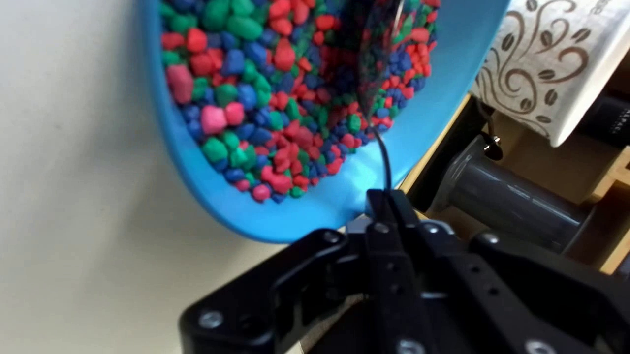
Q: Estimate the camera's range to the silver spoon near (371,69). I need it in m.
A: I'd estimate 0.145 m.
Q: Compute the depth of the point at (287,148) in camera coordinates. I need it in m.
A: Depth: 0.143 m.
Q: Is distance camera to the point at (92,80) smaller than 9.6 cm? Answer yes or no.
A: no
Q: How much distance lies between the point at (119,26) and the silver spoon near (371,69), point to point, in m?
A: My estimate is 0.090 m.
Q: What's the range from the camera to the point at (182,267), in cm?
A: It's roughly 20.3 cm from the lens.
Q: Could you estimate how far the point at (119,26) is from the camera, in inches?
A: 4.6 in, roughly.
